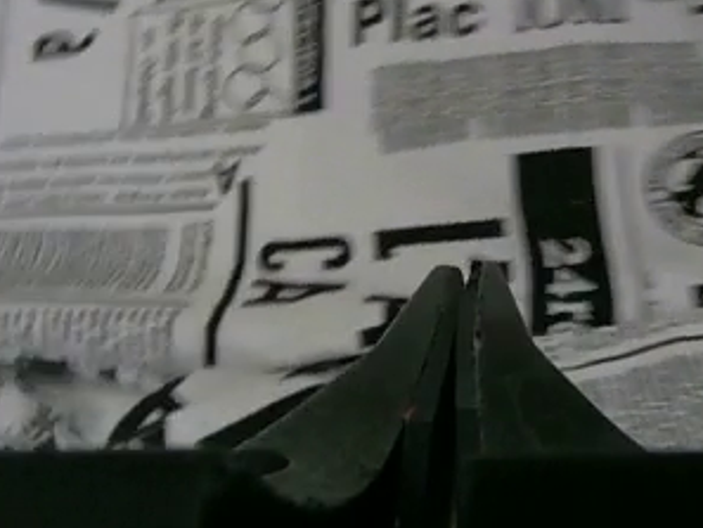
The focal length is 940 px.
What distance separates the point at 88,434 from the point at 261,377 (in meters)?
0.075

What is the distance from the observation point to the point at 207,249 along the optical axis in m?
0.400

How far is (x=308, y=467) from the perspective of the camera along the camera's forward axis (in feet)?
0.251

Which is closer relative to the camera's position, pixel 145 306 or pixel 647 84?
pixel 647 84

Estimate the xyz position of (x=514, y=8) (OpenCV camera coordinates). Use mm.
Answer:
(66, -104, 370)

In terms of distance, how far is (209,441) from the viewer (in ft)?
1.248

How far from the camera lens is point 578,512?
0.106 feet

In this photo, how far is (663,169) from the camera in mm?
338

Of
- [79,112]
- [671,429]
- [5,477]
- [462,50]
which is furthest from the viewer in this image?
[79,112]

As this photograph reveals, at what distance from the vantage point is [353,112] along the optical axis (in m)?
0.387

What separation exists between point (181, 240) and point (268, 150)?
52 millimetres

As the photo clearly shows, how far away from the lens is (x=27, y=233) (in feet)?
1.403

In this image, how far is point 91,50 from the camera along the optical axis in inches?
17.19

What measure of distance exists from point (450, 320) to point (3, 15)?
0.403m

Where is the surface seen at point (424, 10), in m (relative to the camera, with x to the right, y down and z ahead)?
(0.030, -0.105, 0.383)

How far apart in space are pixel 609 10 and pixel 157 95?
0.198 m

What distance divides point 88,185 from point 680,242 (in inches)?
9.85

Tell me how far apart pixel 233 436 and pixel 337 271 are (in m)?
0.074

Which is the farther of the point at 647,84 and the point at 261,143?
the point at 261,143

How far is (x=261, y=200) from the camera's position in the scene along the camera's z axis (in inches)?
15.54

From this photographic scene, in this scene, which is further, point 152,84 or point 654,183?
point 152,84

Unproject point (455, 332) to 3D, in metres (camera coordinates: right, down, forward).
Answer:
(0.013, 0.008, 0.117)

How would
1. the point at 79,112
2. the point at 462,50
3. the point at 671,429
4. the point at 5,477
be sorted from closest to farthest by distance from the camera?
the point at 5,477 → the point at 671,429 → the point at 462,50 → the point at 79,112
